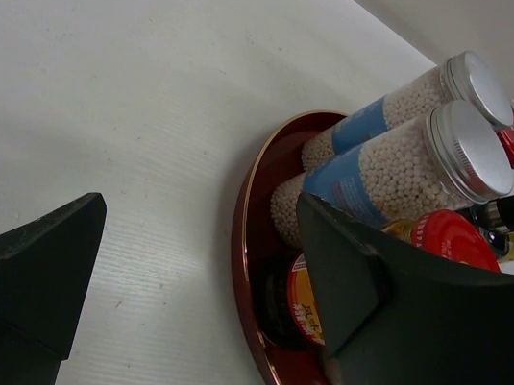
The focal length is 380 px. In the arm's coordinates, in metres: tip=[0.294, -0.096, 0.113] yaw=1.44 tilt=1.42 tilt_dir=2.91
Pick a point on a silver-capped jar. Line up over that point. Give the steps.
Silver-capped jar: pixel (462, 78)
Going straight down, the gripper lands at: (110, 256)
Error right in the image ≈ 0.160 m
Error up in the image ≈ 0.101 m
Image right, in the arm's axes = (cos(yaw), sin(yaw)) = (cos(1.44), sin(1.44)) = (0.130, 0.991)
Image up, in the arm's axes = (-sin(yaw), cos(yaw)) = (-0.991, 0.130)
Move = error right * image right + error up * image up = 0.160 * (0.130, 0.991) + 0.101 * (-0.991, 0.130) = (-0.079, 0.172) m
New position = tip + move = (0.294, -0.096) + (-0.079, 0.172) = (0.215, 0.076) m
Length of the move = sqrt((-0.079)^2 + 0.172^2) = 0.189 m
Lined up already (within 0.02 m)? 0.189 >= 0.02, so no
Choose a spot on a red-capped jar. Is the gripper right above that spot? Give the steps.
Red-capped jar: pixel (511, 135)
Going straight down, the gripper lands at: (110, 256)
Error right in the image ≈ 0.249 m
Error up in the image ≈ 0.094 m
Image right, in the arm's axes = (cos(yaw), sin(yaw)) = (cos(1.44), sin(1.44)) = (0.130, 0.991)
Image up, in the arm's axes = (-sin(yaw), cos(yaw)) = (-0.991, 0.130)
Move = error right * image right + error up * image up = 0.249 * (0.130, 0.991) + 0.094 * (-0.991, 0.130) = (-0.061, 0.259) m
New position = tip + move = (0.294, -0.096) + (-0.061, 0.259) = (0.233, 0.163) m
Length of the move = sqrt((-0.061)^2 + 0.259^2) = 0.266 m
Lined up (within 0.02 m)? 0.266 >= 0.02, so no
